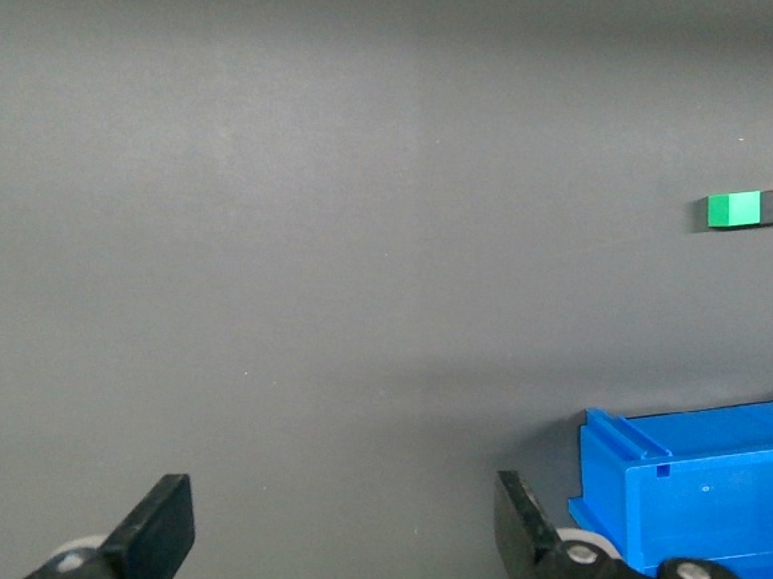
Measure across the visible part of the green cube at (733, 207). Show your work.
True size ≈ 3.5 cm
Opposite edges: (732, 194), (736, 226)
Size in pixels = √((736 - 732)² + (226 - 194)²) = 32 px
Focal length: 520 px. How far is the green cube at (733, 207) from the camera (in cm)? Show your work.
Depth = focal length · true size / size in pixels = 520 · 3.5 / 32 = 56.9 cm
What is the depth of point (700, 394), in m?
0.625
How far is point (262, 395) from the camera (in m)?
0.606
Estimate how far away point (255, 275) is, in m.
0.583
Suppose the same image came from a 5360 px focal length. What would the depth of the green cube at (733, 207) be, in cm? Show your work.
Depth = focal length · true size / size in pixels = 5360 · 3.5 / 32 = 586.2 cm
